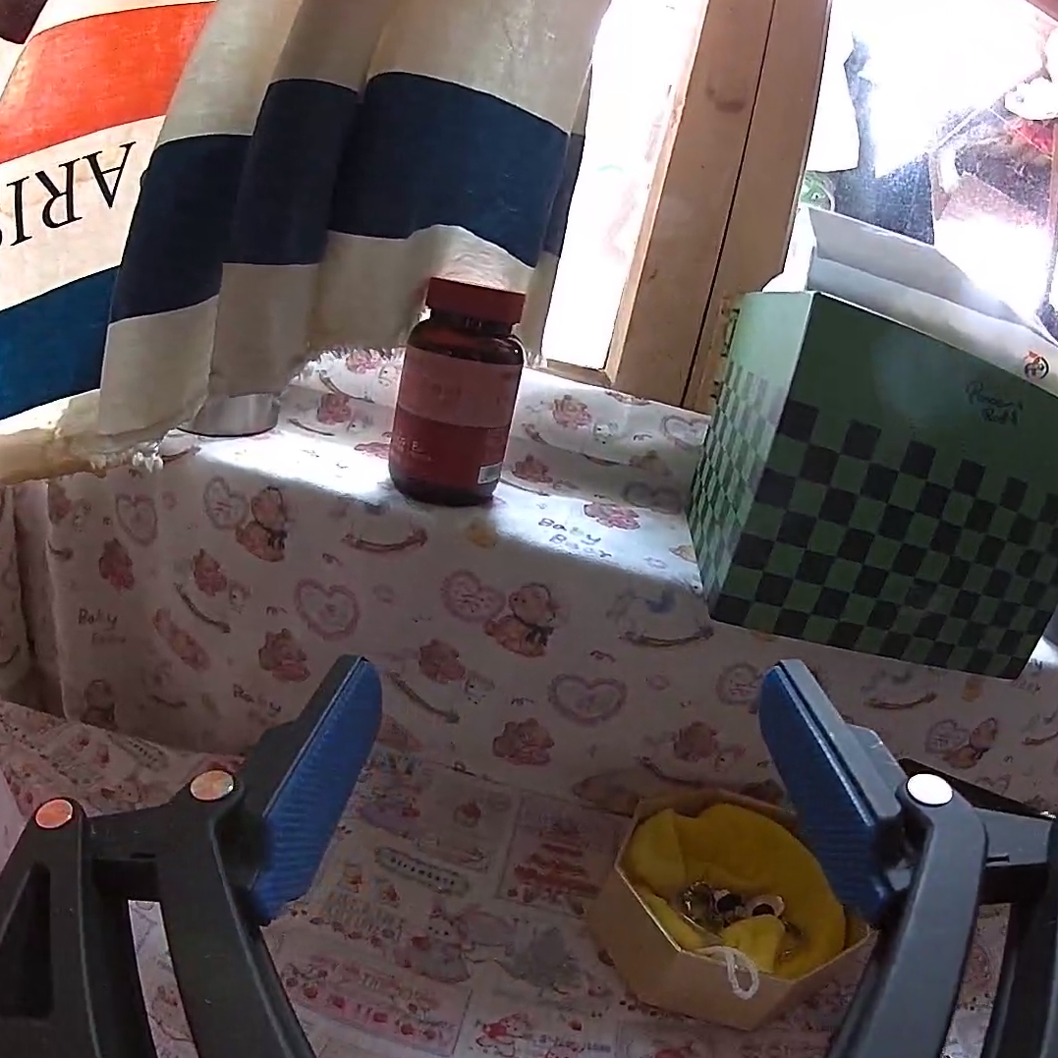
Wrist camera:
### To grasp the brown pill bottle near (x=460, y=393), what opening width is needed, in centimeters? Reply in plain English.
The brown pill bottle near (x=460, y=393) has a width of 5.4 centimeters.

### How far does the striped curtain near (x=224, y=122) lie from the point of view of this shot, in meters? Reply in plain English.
The z-distance from the camera to the striped curtain near (x=224, y=122) is 0.157 meters.

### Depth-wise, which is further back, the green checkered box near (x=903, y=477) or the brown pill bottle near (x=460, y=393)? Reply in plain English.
Seen from the camera, of the green checkered box near (x=903, y=477) and the brown pill bottle near (x=460, y=393) the further one is the brown pill bottle.

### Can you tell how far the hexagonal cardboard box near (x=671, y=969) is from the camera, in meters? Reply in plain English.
The hexagonal cardboard box near (x=671, y=969) sits 0.173 meters from the camera.

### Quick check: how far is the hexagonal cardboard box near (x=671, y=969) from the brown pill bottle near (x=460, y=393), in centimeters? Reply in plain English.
Between the hexagonal cardboard box near (x=671, y=969) and the brown pill bottle near (x=460, y=393), the distance is 25.4 centimeters.

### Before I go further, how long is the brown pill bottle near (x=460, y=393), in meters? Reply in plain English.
In the real world, the longest dimension of the brown pill bottle near (x=460, y=393) is about 0.101 meters.

